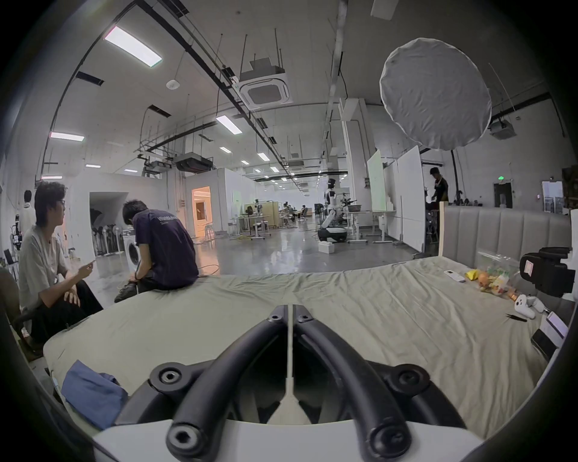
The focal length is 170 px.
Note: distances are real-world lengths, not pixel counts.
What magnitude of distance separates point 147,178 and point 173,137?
2431 mm

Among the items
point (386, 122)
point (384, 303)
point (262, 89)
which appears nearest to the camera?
point (384, 303)

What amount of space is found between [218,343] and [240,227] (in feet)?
22.02

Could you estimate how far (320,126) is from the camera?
250.53 inches

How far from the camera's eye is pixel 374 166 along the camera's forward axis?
3.84 meters

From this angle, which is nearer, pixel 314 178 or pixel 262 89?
pixel 262 89

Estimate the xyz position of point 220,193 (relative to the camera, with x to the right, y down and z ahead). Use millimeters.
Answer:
(-2899, -1591, 6708)

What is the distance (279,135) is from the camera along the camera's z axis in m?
7.00

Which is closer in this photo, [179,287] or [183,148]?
[179,287]

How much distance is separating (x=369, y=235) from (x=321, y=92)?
4.89 m

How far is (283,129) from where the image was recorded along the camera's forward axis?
6.63m

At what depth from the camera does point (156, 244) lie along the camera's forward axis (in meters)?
0.80

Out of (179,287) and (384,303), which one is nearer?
(384,303)

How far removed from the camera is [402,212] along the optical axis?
9.724 feet

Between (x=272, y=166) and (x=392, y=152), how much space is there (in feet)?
17.04

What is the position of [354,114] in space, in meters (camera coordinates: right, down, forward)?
(2.428, -4.351, 5.104)

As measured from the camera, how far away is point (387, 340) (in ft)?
1.23

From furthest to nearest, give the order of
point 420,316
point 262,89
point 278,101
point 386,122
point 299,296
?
point 386,122 > point 278,101 > point 262,89 > point 299,296 > point 420,316

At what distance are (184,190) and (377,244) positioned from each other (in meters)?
7.83

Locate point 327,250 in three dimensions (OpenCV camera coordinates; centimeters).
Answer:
(72.3, 34.7, 316.8)

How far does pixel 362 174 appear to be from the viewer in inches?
208.50

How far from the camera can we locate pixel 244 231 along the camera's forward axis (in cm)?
691.5

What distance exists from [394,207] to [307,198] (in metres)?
4.11
